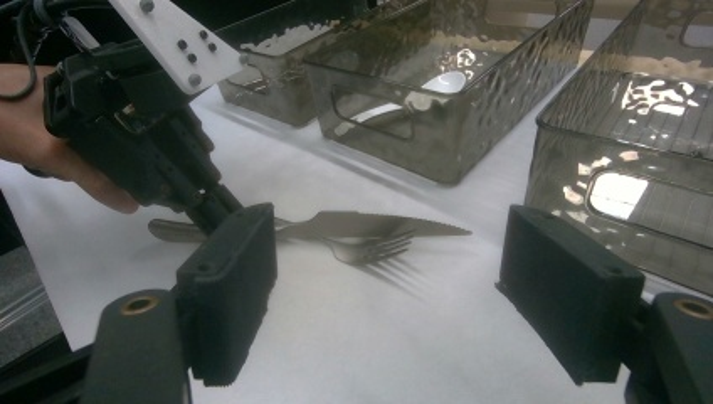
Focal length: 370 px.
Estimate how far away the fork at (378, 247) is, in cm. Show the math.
Physical size ≈ 5.2 cm
Endpoints: (331, 252), (408, 245)
Apparent size = √((408 − 331)² + (252 − 245)²) = 77 px
Depth = focal length × physical size / apparent size = 370 × 5.2 / 77 = 25.0 cm
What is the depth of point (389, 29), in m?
0.385
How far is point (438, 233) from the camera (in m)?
0.247
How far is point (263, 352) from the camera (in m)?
0.201
